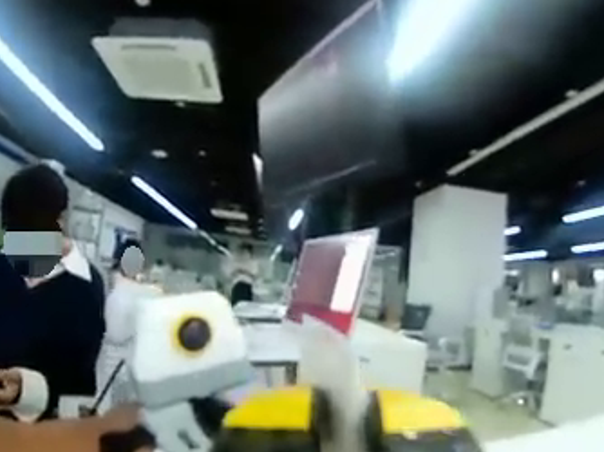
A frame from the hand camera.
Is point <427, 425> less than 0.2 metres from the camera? Yes
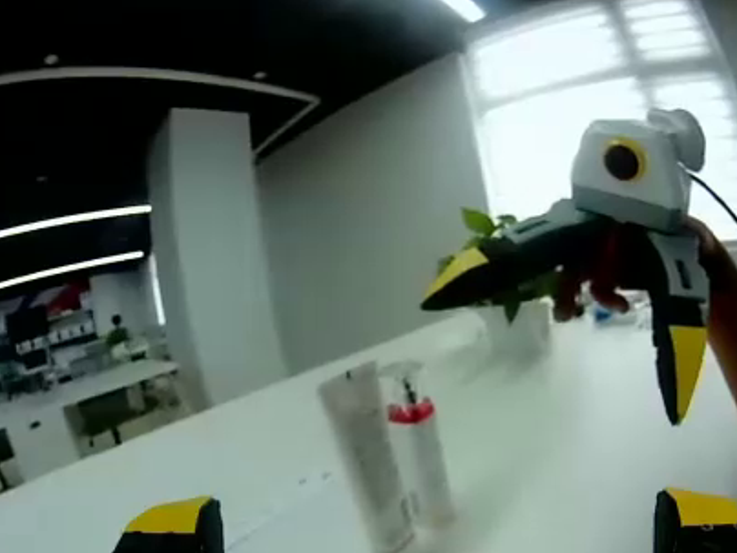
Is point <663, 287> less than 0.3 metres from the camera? Yes
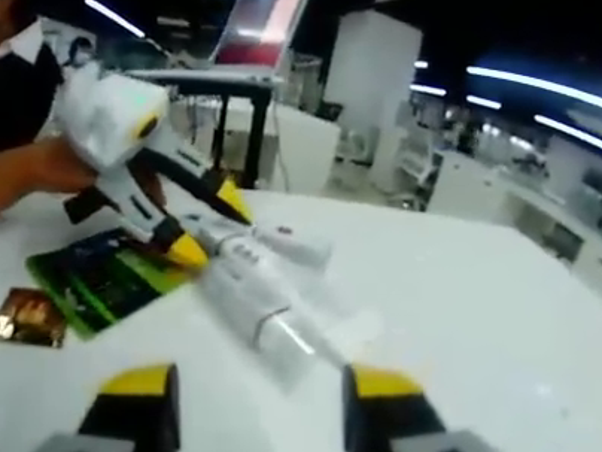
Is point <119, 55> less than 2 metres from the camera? No
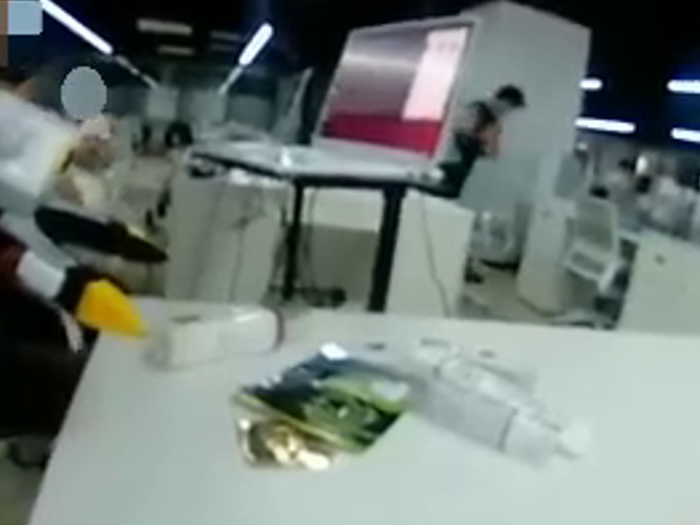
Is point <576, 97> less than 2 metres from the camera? No
